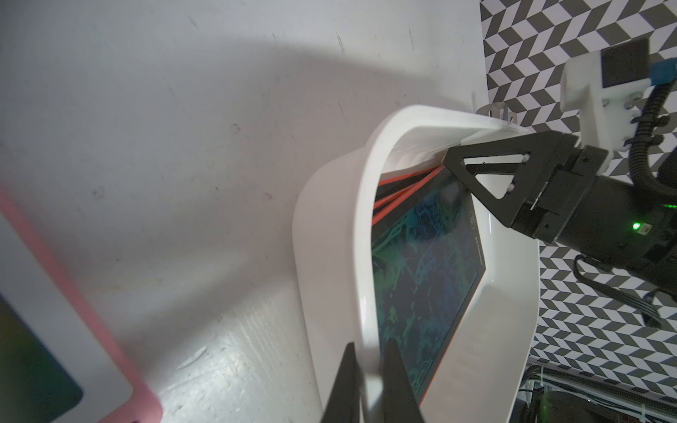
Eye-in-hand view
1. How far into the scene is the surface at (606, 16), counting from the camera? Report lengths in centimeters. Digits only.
34.1
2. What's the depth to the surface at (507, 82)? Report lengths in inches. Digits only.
17.4
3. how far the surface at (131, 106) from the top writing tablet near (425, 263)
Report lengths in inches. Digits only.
6.8
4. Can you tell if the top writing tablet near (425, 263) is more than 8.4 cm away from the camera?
yep
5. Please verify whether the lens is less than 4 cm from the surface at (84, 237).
nope
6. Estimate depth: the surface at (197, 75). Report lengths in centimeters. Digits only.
10.6
